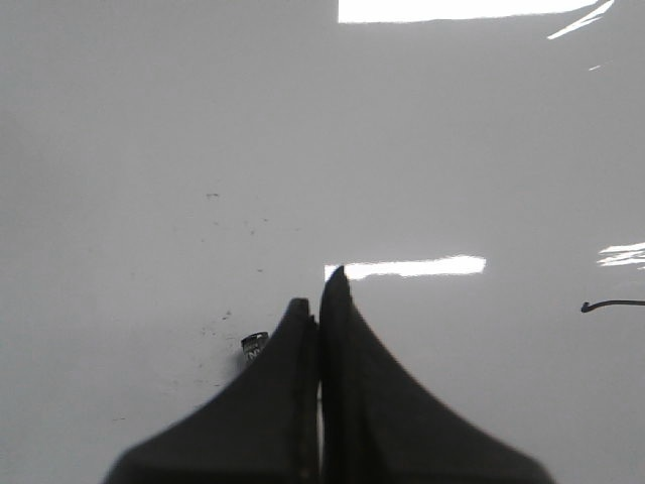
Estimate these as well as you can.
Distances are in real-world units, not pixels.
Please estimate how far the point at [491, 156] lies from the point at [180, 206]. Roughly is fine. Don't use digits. Twenty-five centimetres.
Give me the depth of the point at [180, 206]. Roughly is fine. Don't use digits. Thirty-eight centimetres.
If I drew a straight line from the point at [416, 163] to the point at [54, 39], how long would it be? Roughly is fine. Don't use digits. Thirty-one centimetres.
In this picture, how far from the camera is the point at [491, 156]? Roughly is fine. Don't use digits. Forty-one centimetres.
